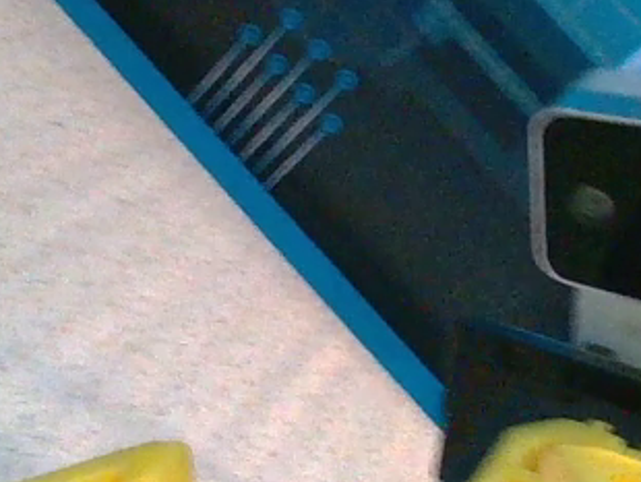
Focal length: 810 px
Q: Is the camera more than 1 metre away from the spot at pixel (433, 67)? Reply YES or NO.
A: NO
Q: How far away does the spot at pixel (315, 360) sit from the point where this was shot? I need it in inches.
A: 25.8 inches
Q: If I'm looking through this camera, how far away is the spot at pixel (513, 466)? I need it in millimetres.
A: 150 millimetres
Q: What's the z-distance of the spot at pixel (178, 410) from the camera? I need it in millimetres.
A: 527 millimetres
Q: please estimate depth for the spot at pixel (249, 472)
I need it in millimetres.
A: 536 millimetres
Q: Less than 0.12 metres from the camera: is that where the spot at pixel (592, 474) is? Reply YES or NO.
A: YES
